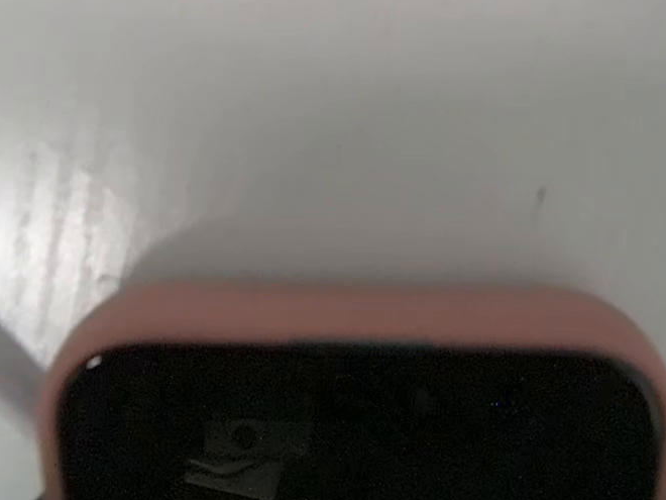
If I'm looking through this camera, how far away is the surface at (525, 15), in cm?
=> 7.7 cm.
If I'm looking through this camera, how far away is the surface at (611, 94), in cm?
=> 8.0 cm.
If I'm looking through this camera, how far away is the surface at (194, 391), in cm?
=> 8.3 cm.
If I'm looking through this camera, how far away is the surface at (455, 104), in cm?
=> 8.1 cm.
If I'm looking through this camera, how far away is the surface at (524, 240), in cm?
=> 8.8 cm.
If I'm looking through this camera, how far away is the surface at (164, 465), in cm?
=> 8.5 cm.
